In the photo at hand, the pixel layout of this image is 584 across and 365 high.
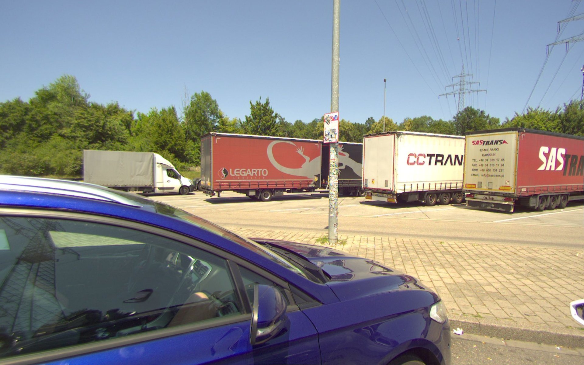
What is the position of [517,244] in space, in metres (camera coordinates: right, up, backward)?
(4.83, -1.23, -6.47)

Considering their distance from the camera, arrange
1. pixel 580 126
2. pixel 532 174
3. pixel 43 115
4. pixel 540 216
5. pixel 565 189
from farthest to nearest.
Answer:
pixel 43 115 > pixel 580 126 > pixel 565 189 > pixel 532 174 > pixel 540 216

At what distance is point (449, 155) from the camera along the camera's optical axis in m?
18.1

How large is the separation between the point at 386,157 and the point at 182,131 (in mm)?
36047

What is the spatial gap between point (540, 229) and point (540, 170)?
7.86 m

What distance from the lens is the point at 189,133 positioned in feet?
147

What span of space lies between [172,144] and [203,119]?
238 inches

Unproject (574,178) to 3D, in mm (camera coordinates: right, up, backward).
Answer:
(16763, 343, -17901)

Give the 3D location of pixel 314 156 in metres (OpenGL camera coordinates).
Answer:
(1.45, 1.91, -20.94)

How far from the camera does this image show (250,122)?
4351 centimetres

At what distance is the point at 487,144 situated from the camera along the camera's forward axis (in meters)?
15.3

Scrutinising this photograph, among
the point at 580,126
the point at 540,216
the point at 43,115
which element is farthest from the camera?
the point at 43,115

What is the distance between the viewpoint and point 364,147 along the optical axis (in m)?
17.6

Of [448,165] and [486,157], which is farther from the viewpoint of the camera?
[448,165]

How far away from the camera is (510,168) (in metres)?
14.1

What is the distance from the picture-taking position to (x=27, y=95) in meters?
41.7

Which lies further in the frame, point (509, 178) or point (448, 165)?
point (448, 165)

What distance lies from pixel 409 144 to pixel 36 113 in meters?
47.5

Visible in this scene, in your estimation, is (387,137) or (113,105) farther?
(113,105)

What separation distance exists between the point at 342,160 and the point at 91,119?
32304 millimetres

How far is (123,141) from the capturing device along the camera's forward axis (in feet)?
124

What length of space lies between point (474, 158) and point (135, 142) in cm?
3671

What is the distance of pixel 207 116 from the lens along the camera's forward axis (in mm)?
40856
